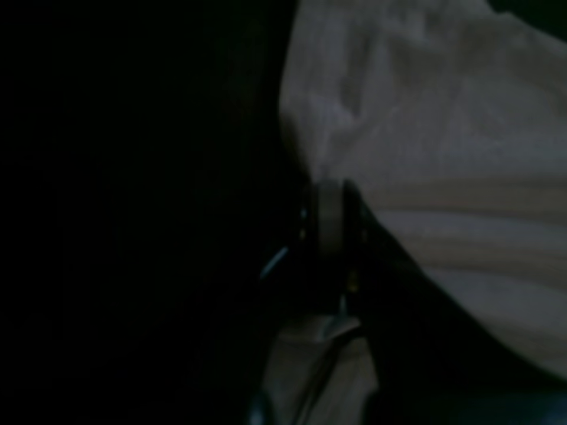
Q1. the depth at the surface at column 434, row 224?
A1. 0.124 m.

Q2. How far back from the lens is the surface at column 310, row 55?
A2. 0.109 m.

Q3. Distance of the surface at column 434, row 224 relative to the surface at column 235, row 61?
A3. 0.095 m.

Q4. What's the depth of the surface at column 255, row 49 in this frame?
A4. 0.109 m.

Q5. Please verify whether the lens is less than 0.23 m from the surface at column 295, row 140. Reply YES or NO.
A5. YES.

Q6. Check whether the distance from the camera to the surface at column 235, row 61 is below 0.2 m. Reply YES or NO.
A6. YES.

